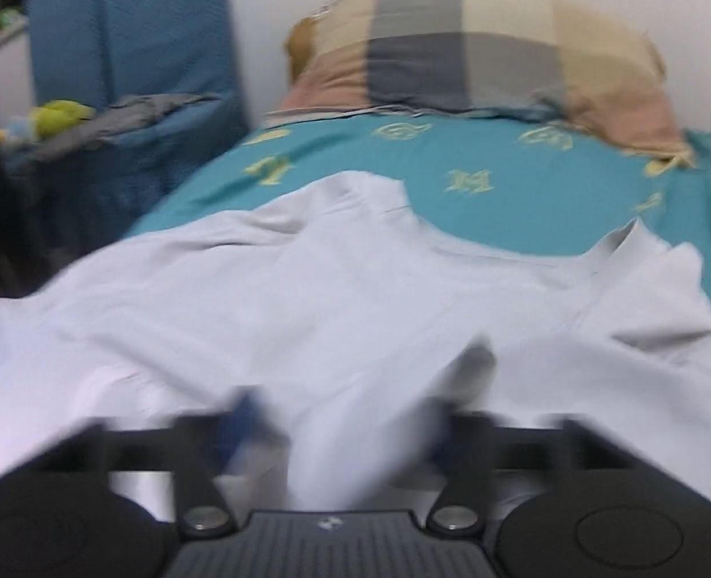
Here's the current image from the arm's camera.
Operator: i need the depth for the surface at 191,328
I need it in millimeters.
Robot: 208 mm
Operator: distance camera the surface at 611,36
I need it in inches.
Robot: 23.4 in
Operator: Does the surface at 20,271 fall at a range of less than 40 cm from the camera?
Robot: no
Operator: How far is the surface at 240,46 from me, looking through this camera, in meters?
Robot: 0.968 m
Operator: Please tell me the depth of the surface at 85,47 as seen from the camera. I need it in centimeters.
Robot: 86.8 cm
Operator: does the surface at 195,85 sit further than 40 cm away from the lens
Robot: yes
